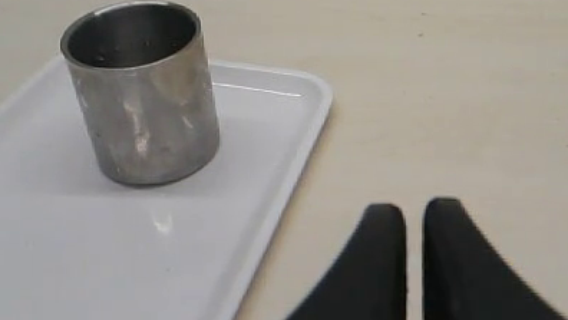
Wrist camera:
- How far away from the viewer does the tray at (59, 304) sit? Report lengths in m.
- 0.331 metres
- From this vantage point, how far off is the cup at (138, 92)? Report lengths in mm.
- 361 millimetres
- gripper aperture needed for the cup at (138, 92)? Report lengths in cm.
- 6.9 centimetres
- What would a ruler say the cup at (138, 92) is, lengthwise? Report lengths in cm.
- 10.7 centimetres
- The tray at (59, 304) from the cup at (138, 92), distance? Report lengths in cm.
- 10.6 centimetres
